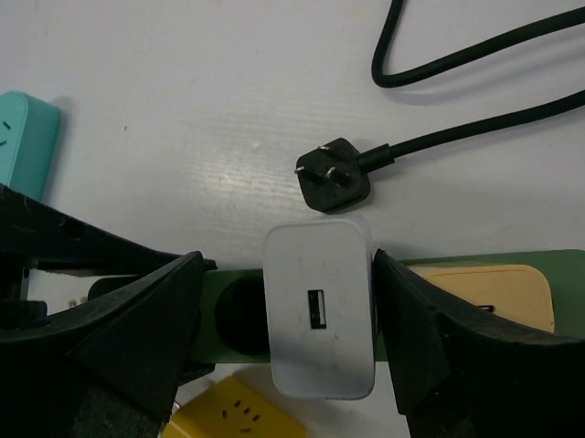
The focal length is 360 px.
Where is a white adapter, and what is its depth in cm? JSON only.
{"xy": [317, 260], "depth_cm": 12.4}
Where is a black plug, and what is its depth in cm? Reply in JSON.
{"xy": [332, 172], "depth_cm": 19.1}
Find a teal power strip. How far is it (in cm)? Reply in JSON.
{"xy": [29, 120], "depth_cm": 26.1}
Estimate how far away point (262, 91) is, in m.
0.23
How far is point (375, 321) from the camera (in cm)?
13.2
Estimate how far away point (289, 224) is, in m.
0.13
